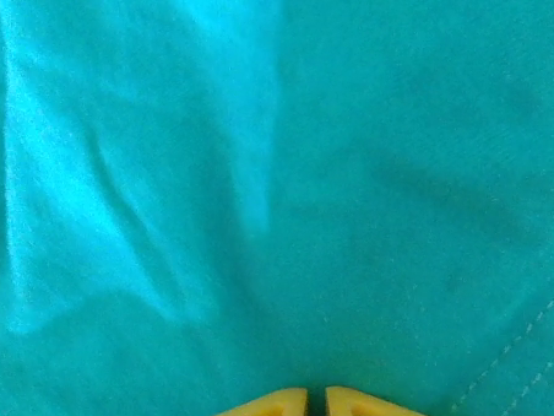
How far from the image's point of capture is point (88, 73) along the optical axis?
98 mm

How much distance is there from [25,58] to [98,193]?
0.099 feet

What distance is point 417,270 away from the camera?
85 mm

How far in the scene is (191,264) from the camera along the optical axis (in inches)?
3.74

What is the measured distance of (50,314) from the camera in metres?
0.101

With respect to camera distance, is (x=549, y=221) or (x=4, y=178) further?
(x=4, y=178)

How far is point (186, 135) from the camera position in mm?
95

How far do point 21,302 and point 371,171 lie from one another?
7.6 cm

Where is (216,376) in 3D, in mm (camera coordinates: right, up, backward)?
(-12, -34, -95)

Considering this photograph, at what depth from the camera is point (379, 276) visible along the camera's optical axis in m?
0.087

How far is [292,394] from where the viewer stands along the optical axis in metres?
0.083

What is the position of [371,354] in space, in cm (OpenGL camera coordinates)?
(1.8, -2.7, -8.8)

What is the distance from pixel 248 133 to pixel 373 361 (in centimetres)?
4.9

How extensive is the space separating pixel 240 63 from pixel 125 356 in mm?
63

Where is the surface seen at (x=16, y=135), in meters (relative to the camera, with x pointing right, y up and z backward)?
(-0.052, 0.014, -0.101)

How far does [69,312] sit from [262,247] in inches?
1.70

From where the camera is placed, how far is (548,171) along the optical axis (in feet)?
0.260

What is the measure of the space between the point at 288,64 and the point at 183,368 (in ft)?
0.206

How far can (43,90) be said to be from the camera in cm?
9.9
